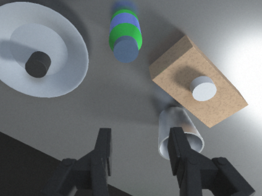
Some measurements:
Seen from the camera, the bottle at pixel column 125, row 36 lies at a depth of 261 mm.
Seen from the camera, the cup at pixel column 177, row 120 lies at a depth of 403 mm.
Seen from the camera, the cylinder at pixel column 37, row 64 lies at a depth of 331 mm.
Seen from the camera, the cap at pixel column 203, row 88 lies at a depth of 341 mm.
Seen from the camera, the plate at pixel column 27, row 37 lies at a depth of 333 mm.
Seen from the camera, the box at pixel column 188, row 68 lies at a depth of 338 mm.
